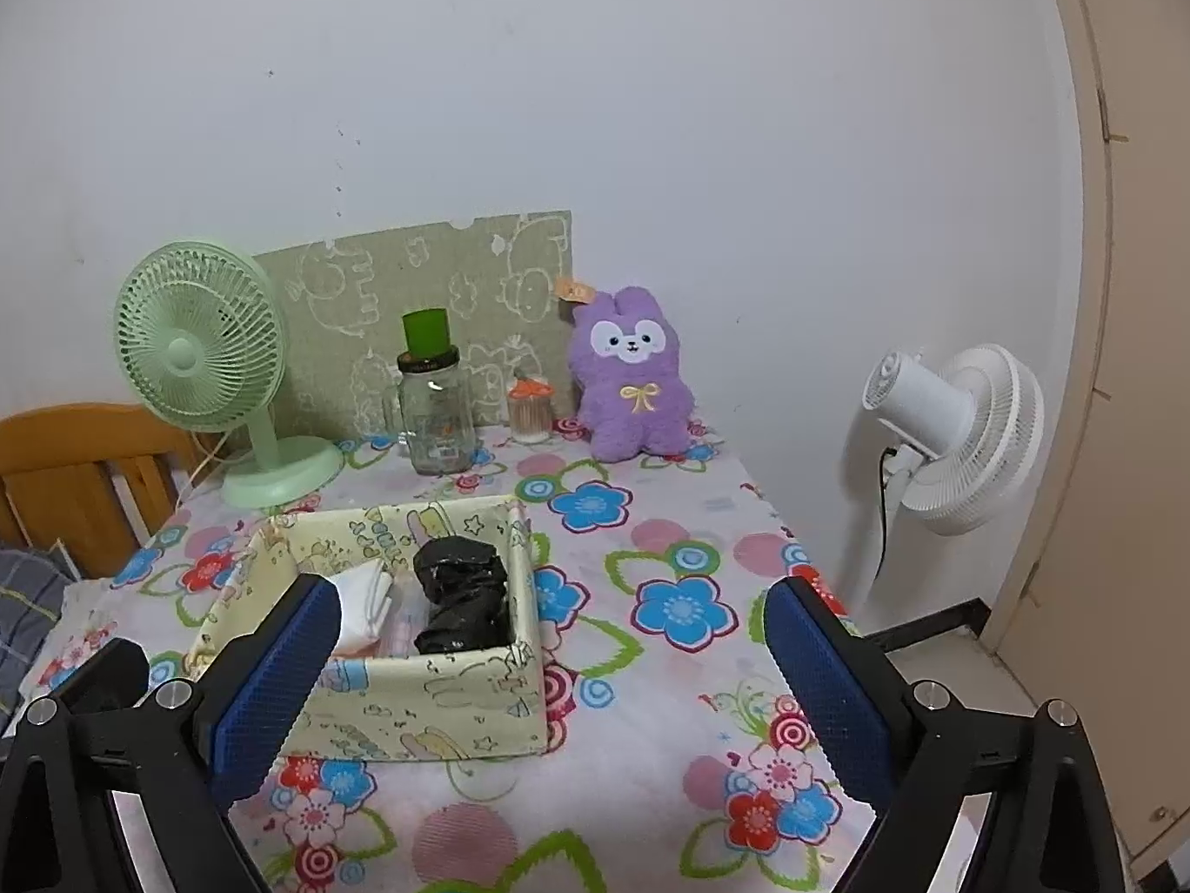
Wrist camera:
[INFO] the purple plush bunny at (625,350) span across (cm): 12.0
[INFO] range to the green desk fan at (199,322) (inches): 17.4
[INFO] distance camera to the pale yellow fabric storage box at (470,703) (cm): 24.7
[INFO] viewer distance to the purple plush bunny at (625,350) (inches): 24.2
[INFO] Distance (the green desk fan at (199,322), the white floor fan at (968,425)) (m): 0.928
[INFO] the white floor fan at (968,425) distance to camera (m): 0.565
